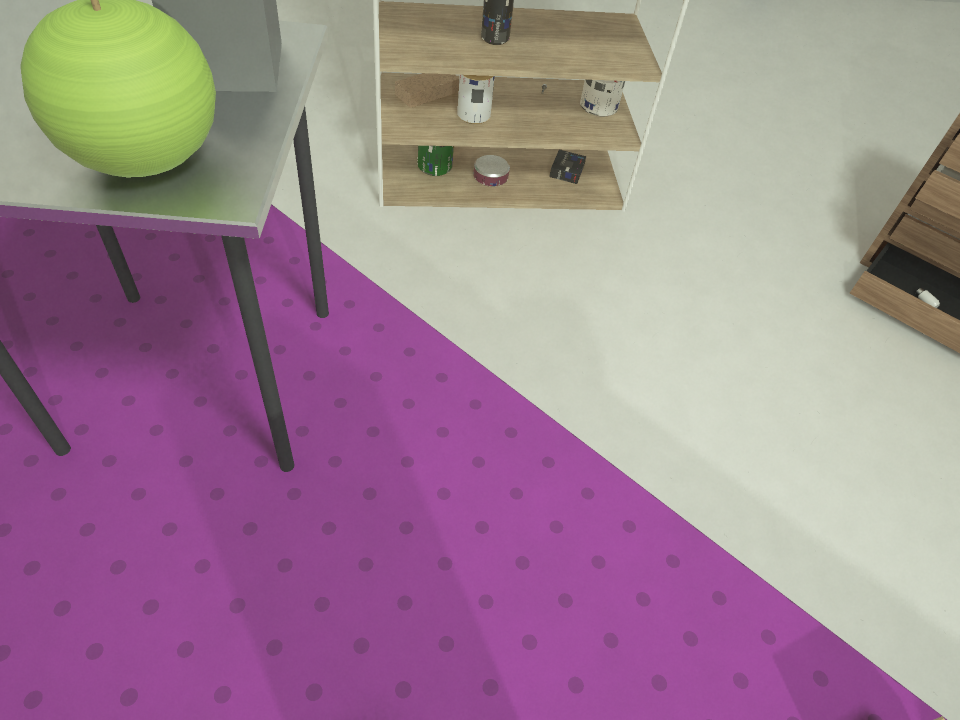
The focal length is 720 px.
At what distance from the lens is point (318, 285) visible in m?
0.50

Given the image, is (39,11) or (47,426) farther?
(47,426)

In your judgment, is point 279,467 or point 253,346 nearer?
point 253,346

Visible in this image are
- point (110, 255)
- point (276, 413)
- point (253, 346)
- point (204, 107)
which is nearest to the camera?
point (204, 107)

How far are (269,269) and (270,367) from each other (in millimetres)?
206

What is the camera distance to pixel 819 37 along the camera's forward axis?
7.816 ft

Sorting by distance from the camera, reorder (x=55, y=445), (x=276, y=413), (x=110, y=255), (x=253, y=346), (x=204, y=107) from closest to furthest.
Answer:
(x=204, y=107) < (x=253, y=346) < (x=276, y=413) < (x=55, y=445) < (x=110, y=255)

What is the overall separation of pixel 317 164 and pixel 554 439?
142.9cm

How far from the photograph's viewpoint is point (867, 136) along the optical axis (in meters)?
2.02

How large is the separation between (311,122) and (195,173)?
1664 mm

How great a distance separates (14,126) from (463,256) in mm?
1285

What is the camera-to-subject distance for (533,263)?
157.7 centimetres

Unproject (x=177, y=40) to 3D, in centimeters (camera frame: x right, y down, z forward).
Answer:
(-10.9, -11.5, 26.0)

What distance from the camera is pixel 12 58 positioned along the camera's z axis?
1.102 ft

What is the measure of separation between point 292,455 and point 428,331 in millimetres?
136

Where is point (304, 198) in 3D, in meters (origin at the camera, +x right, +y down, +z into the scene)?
(-0.108, -0.099, 0.444)

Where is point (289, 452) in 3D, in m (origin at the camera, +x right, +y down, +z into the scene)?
(-0.114, 0.056, 0.434)

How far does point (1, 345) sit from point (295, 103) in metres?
0.20

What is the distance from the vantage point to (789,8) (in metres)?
2.50

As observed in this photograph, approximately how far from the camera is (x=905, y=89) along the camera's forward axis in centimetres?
220.9

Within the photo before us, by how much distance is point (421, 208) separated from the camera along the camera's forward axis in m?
1.66

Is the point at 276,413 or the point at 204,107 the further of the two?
the point at 276,413

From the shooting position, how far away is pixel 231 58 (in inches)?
12.67
